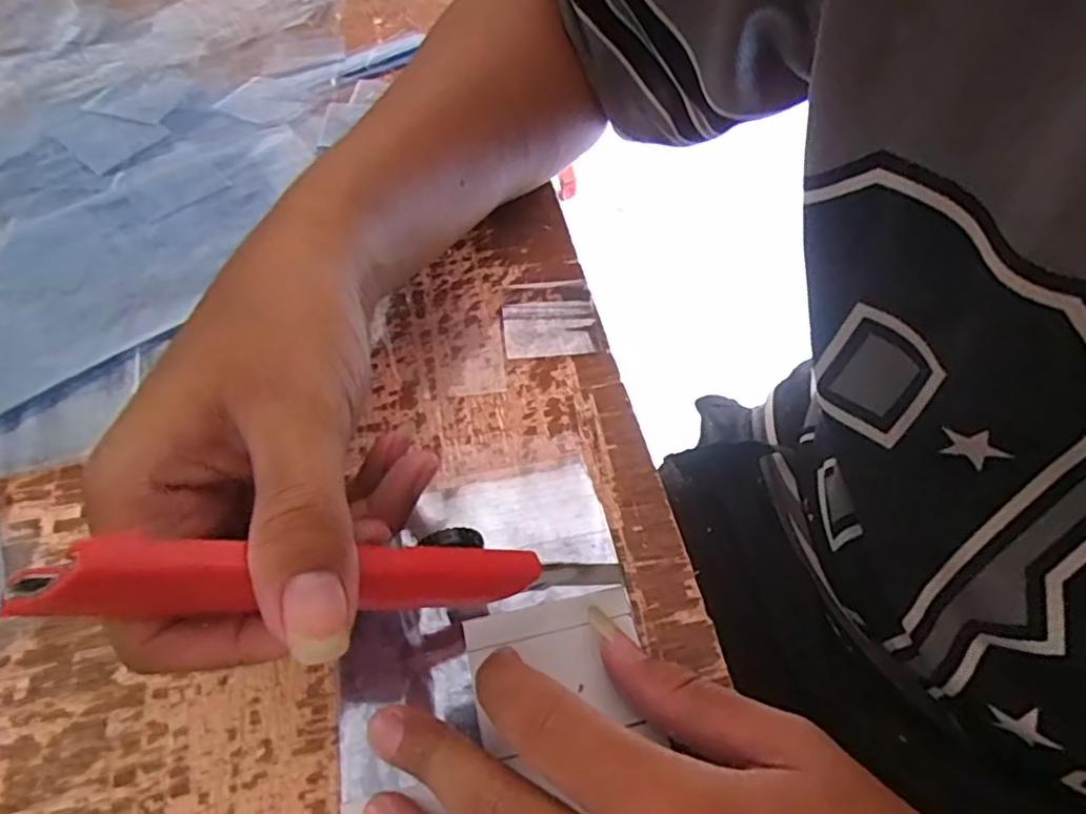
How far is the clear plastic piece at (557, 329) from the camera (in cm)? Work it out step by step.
Opposite edges: (502, 329), (597, 323)
Actual span: about 4.6 cm
Span in the image = sqrt((597 - 502)^2 + (329 - 323)^2) = 95 px
Focal length: about 640 px
Depth = focal length * actual span / span in the image = 640 * 4.6 / 95 = 31.0 cm
